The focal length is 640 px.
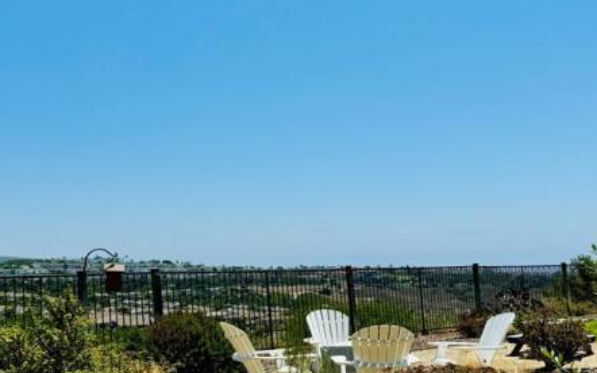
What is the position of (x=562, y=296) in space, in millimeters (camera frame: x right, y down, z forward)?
(8139, 3435, 19691)

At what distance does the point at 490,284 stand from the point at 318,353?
33.0 feet

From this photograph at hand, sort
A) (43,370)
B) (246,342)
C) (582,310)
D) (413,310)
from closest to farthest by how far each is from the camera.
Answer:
(43,370) < (246,342) < (413,310) < (582,310)

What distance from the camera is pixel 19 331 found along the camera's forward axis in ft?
22.2

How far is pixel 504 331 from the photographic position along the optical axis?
907 centimetres

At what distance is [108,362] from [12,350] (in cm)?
103

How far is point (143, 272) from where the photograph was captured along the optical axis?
10712mm

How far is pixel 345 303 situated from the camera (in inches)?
537

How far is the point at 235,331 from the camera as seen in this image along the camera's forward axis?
26.2 feet

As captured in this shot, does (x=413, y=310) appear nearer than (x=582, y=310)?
Yes

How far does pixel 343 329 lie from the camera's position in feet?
36.0

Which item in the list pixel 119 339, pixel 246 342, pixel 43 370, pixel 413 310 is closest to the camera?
pixel 43 370

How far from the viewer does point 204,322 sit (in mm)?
9607

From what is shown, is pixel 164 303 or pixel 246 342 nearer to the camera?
pixel 246 342

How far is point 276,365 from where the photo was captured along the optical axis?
8129 mm

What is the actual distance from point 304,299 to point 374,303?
6.33 ft

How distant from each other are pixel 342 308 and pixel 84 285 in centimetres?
557

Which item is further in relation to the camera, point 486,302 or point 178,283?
point 486,302

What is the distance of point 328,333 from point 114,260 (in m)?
3.81

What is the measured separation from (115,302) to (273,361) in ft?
13.4

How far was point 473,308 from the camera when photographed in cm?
1635

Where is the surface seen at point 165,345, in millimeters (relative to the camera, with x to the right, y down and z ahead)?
(-1956, 2340, 9128)

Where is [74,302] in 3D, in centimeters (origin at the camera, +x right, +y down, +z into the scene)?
(-244, 127, 679)
